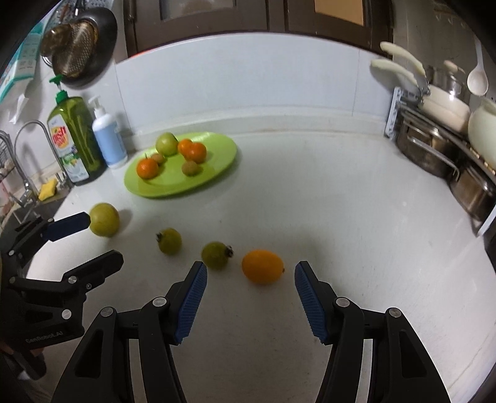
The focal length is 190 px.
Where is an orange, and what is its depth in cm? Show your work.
Position in the image: (263, 267)
Edges: (242, 270), (283, 264)
Size in the image = √((283 - 242)² + (270 - 264)²) = 41 px
Real size ≈ 3.8 cm
Depth = focal length × real size / size in the image = 190 × 3.8 / 41 = 17.6 cm
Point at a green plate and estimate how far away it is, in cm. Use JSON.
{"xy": [217, 161], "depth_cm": 31.7}
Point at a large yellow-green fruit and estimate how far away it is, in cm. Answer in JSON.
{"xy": [104, 219], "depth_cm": 20.0}
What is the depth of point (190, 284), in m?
0.092
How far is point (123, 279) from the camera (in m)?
0.178
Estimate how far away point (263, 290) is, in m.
0.172
